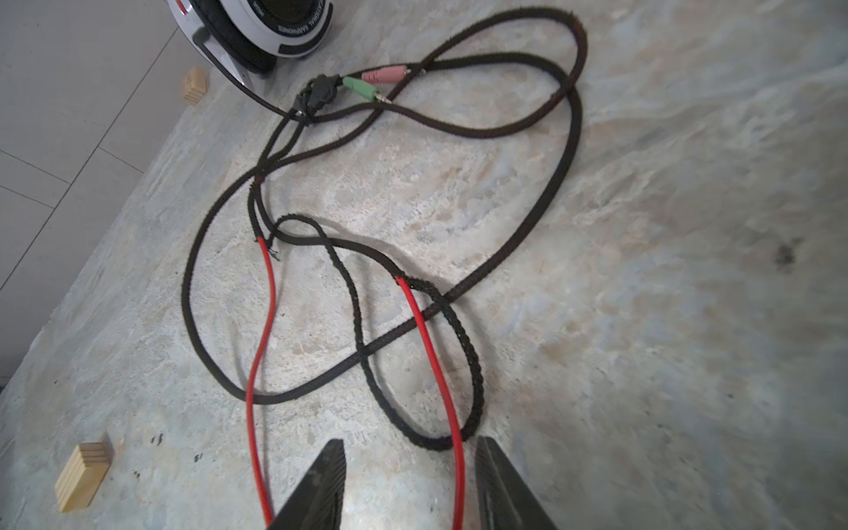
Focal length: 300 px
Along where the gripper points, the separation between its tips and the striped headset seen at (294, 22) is 26 cm.
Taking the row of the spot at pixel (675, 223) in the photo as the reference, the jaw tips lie below it.
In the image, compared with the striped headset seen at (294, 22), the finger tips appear lower.
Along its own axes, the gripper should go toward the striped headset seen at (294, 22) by 9 cm left and 16 cm up.
